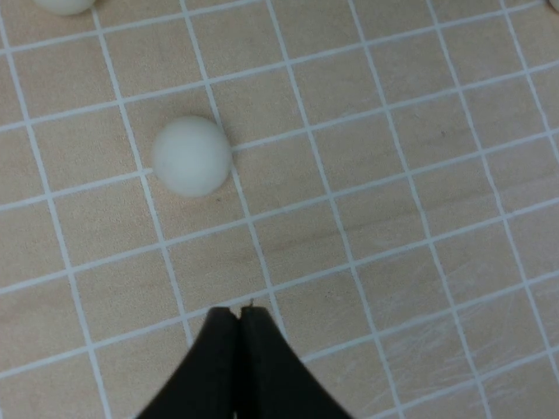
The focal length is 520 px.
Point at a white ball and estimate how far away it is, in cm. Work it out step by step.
Location: (191, 156)
Edges: (192, 116), (192, 196)
Span in pixels = 196 - 116 = 80 px
Physical span: about 3.9 cm
Distance from the camera = focal length * physical span / span in pixels = 520 * 3.9 / 80 = 25.4 cm
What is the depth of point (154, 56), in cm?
28.6
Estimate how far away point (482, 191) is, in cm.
30.5
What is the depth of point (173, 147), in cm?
24.8
